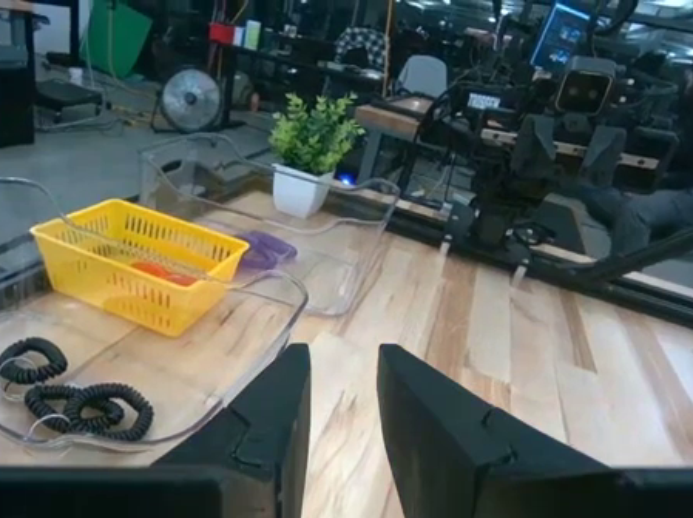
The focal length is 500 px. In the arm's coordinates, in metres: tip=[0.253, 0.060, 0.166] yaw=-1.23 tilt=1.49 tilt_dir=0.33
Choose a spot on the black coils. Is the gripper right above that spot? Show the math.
Black coils: at (71, 396)
Where the gripper would land: below the picture
Error right in the picture ≈ -0.132 m
Error up in the picture ≈ 0.160 m
Picture right, in the arm's axes = (cos(yaw), sin(yaw)) = (cos(-1.23), sin(-1.23)) = (0.334, -0.942)
Picture up, in the arm's axes = (-sin(yaw), cos(yaw)) = (0.942, 0.334)
Move = error right × picture right + error up × picture up = -0.132 × (0.334, -0.942) + 0.160 × (0.942, 0.334) = (0.107, 0.178) m
Goal = tip + move = (0.253, 0.060) + (0.107, 0.178) = (0.360, 0.238) m
Length of the move = √(0.107² + 0.178²) = 0.208 m
Lined up (within 0.02 m)? 0.208 ≥ 0.02, so no
